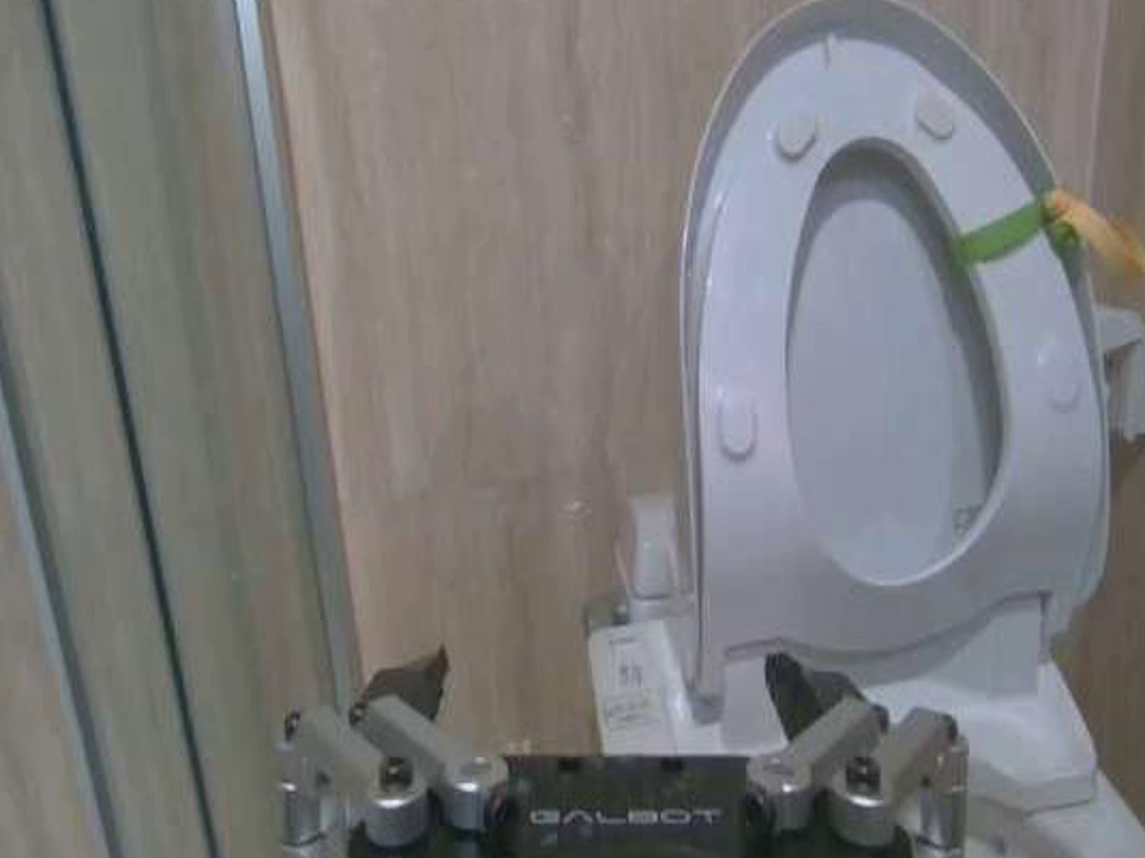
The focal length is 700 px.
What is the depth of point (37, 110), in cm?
51.7
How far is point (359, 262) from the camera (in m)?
0.893
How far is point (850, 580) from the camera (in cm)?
62.7
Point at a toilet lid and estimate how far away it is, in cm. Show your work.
Position in the image: (897, 436)
Endpoints: (683, 349), (1095, 336)
Span in pixels = sqrt((1095 - 683)^2 + (349 - 336)^2) = 412 px
Actual span ≈ 37.3 cm
Depth = focal length * actual span / span in pixels = 700 * 37.3 / 412 = 63.4 cm
